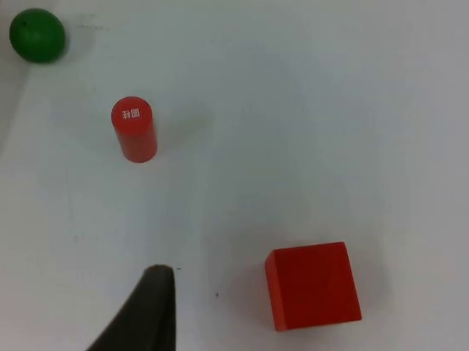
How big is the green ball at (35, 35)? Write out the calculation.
Actual size ≈ 4.5 cm
Opposite edges: (9, 35), (66, 35)
Apparent size = 66 - 9 = 57 px
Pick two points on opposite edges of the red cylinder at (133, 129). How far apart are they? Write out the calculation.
Actual size ≈ 2.6 cm
Opposite edges: (117, 134), (153, 125)
Apparent size = √((153 - 117)² + (134 - 125)²) = 37 px
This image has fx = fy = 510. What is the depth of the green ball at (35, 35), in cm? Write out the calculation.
Distance = focal length × actual size / apparent size = 510 × 4.5 / 57 = 40.3 cm
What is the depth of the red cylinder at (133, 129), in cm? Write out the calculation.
Distance = focal length × actual size / apparent size = 510 × 2.6 / 37 = 35.8 cm
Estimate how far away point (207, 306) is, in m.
0.371
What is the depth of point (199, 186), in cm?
40.5
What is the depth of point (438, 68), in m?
0.440
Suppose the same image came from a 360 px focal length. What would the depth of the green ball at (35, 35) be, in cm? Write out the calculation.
Distance = focal length × actual size / apparent size = 360 × 4.5 / 57 = 28.4 cm
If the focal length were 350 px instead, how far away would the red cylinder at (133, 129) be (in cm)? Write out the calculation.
Distance = focal length × actual size / apparent size = 350 × 2.6 / 37 = 24.6 cm
